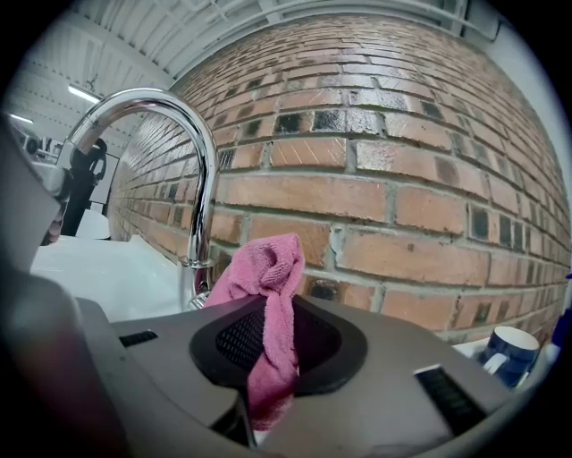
Q1. Could you check if the point at [391, 164] is closer to the camera than 6.3 cm? Write 1 for yes and 0 for no.
A1. 0

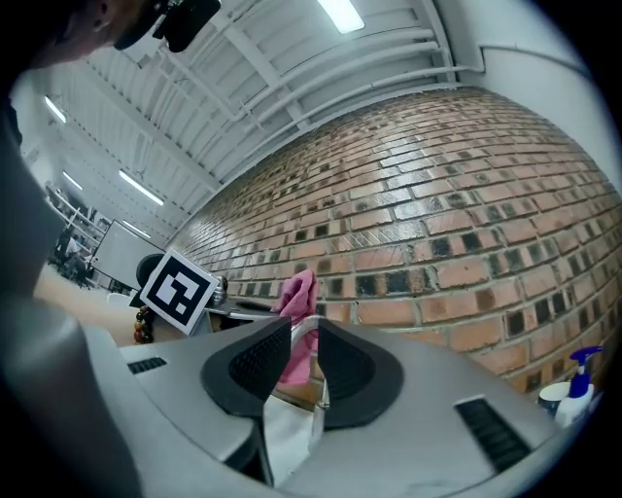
Q2. Could you check if the point at [427, 153] is closer to the camera than 70 cm? Write 1 for yes and 0 for no.
A2. 1

